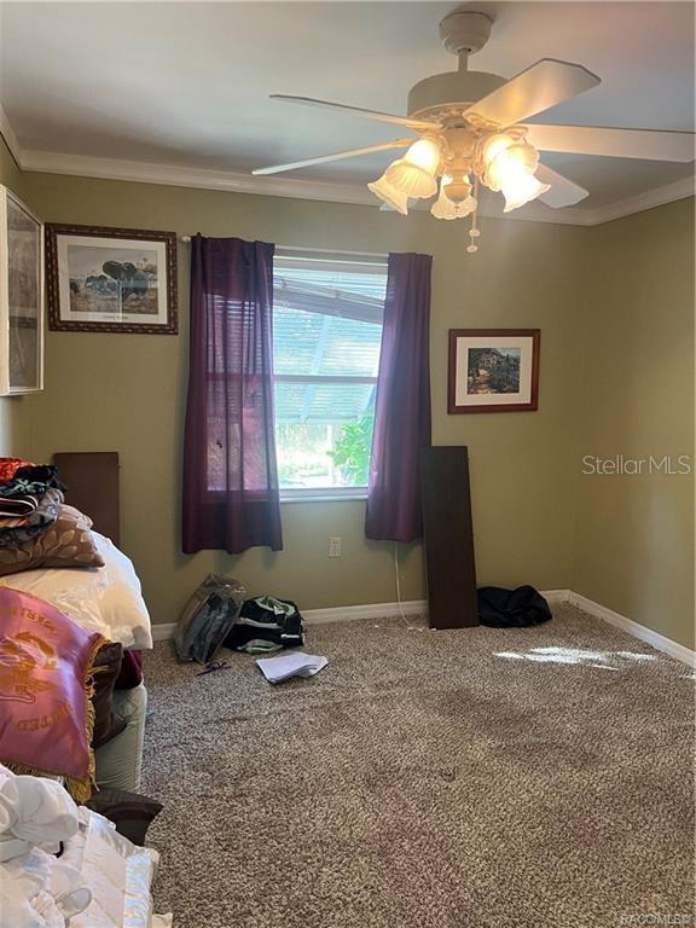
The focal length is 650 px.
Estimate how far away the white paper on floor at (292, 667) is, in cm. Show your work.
Endpoints: (261, 672), (328, 659)
Actual span ≈ 32.6 cm
Span in pixels = √((328 − 261)² + (672 − 659)²) = 68 px
Distance = focal length × actual span ÷ span in pixels = 650 × 32.6 ÷ 68 = 311.6 cm
